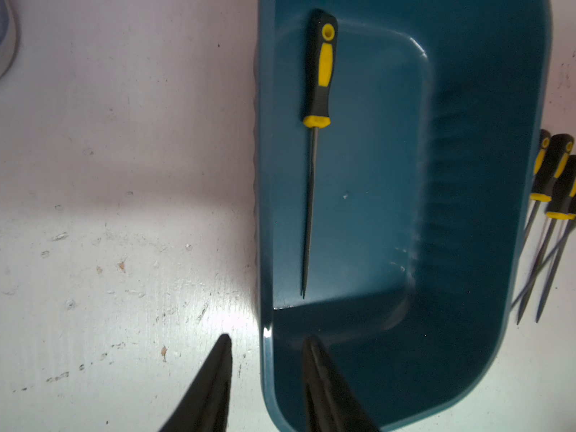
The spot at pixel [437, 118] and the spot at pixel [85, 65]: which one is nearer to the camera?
the spot at pixel [85, 65]
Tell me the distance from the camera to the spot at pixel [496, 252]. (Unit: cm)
16.6 centimetres
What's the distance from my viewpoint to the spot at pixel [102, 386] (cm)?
14.5 centimetres
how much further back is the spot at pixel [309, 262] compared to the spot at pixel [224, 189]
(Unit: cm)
2.8 centimetres
